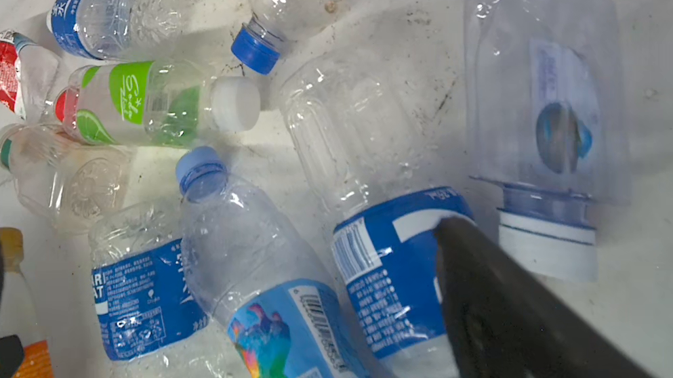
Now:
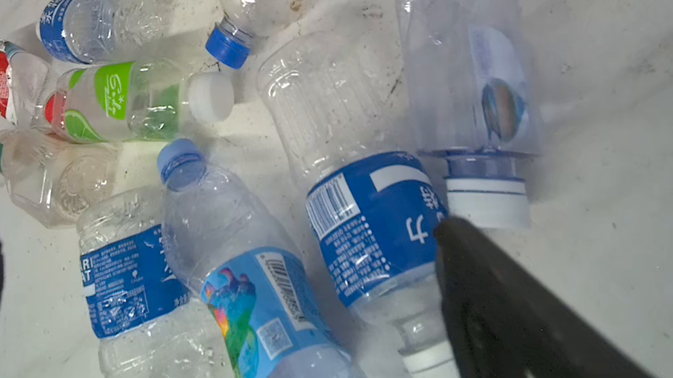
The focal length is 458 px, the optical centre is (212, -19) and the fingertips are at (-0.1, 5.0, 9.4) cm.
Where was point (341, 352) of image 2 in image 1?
out of view
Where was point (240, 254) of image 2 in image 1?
[271, 287]
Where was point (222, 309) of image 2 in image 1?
[252, 352]
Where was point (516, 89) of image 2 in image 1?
[583, 115]
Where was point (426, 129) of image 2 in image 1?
[485, 154]
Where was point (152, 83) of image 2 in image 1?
[169, 84]
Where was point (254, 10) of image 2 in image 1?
[286, 11]
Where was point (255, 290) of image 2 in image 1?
[289, 333]
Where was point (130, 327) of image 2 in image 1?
[145, 352]
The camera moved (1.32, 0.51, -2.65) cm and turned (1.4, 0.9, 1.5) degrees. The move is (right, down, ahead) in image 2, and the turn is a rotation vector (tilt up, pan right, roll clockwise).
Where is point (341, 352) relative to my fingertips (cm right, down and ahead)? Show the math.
Same point in image 1: out of view, so can't triangulate
Depth ≈ 20.9 cm
Right of the camera ≈ 5.9 cm
Down from the camera ≈ 15.9 cm
From the fingertips = (right, down, depth) − fingertips = (5.9, 15.9, 20.9) − (-0.1, 5.0, 9.4) = (6.0, 10.9, 11.5) cm
Between the fingers? no
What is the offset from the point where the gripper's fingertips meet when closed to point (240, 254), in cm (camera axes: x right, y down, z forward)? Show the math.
Same point in image 1: (271, 287)
Lens distortion: small
Corrected for the turn = (271, 287) rotated by (-1.4, -0.9, -1.5) degrees = (273, 301)
Parallax in y = 301 − 254 = 47 px
Pixels from centre = 301 − (-19) = 320 px
Depth = (focal length × move down − pixels from centre × move ahead) / parallax = (458 × 0.51 − 320 × (-2.65)) / 47 = (233.58 − (-848)) / 47 = 1081.58 / 47 = 23.0 cm
Right of the camera ≈ 1.4 cm
Down from the camera ≈ 12.9 cm
From the fingertips = (right, down, depth) − fingertips = (1.4, 12.9, 23.0) − (-0.1, 5.0, 9.4) = (1.5, 7.9, 13.6) cm
Between the fingers? no
